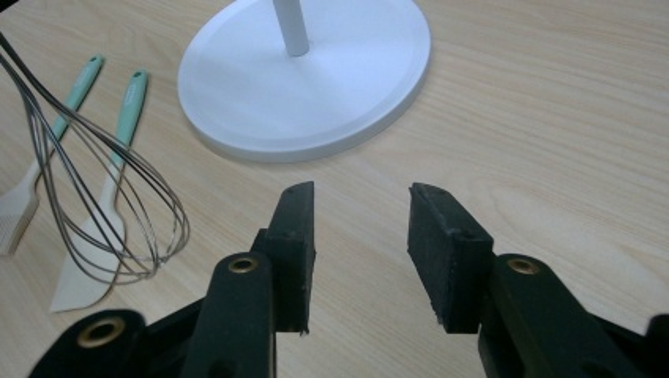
What is the range offset of the surface at column 535, row 14 behind the surface at column 407, row 298?
(A) 3.4 inches
(B) 0.8 inches
(C) 1.7 inches
=> (A) 3.4 inches
Let me know the depth of the surface at column 70, row 19.
(A) 24.5 inches
(B) 15.2 inches
=> (B) 15.2 inches
Straight-line distance, the surface at column 70, row 19 to the surface at column 403, row 265?
(A) 11.5 inches
(B) 28.1 inches
(C) 43.9 inches
(D) 18.0 inches
=> (D) 18.0 inches
I want to know how far the surface at column 59, row 27 is from the camera.
(A) 15.1 inches
(B) 3.7 inches
(C) 1.9 inches
(D) 7.5 inches
=> (A) 15.1 inches
